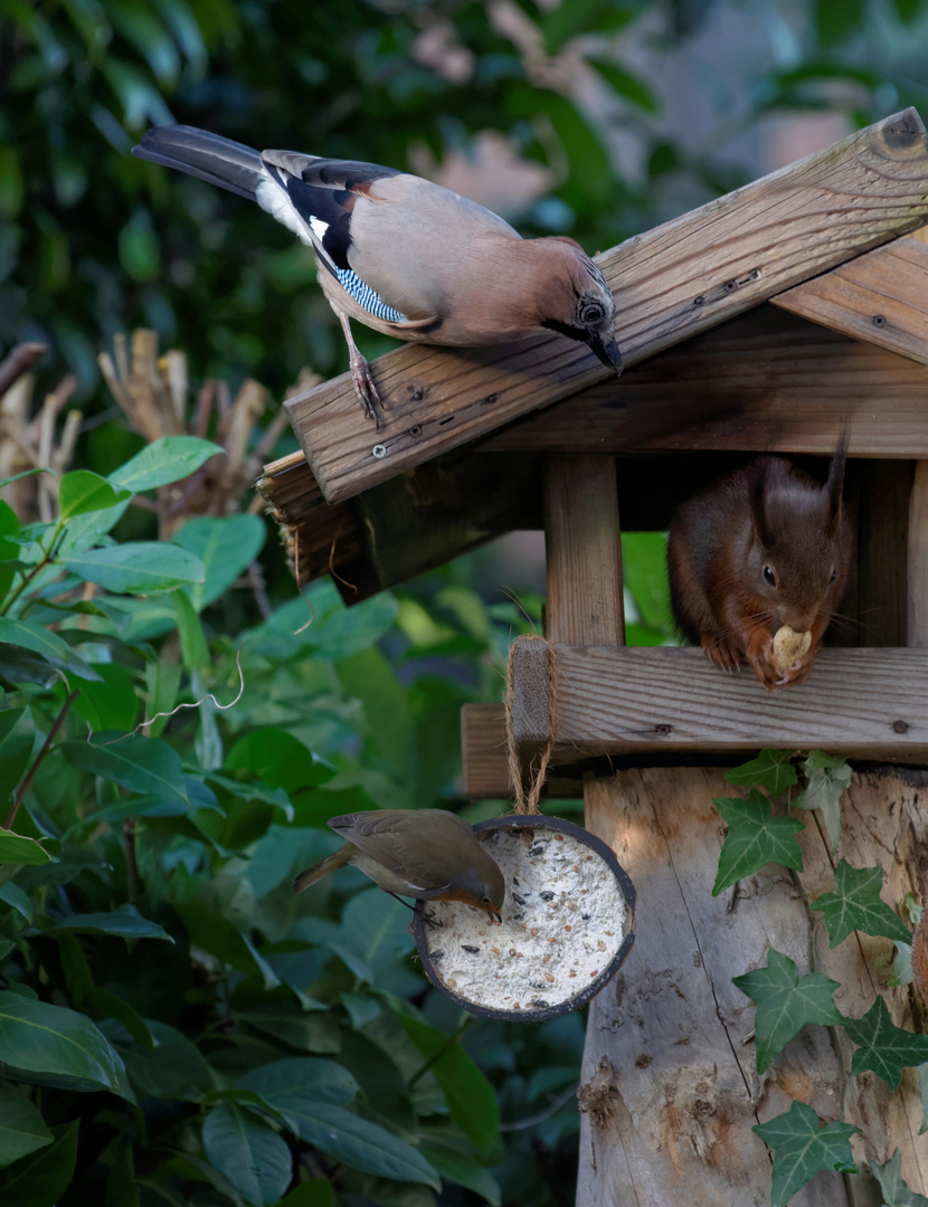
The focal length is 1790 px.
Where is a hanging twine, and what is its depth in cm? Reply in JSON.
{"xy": [511, 745], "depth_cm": 102.4}
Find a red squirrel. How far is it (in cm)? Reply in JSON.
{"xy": [761, 567], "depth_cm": 102.3}
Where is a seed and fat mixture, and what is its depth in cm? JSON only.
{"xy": [533, 923], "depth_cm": 99.5}
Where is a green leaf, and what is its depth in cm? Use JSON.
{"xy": [333, 1118], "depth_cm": 111.8}
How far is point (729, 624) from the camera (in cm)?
104.0
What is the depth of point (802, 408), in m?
1.053
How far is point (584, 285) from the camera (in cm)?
94.5
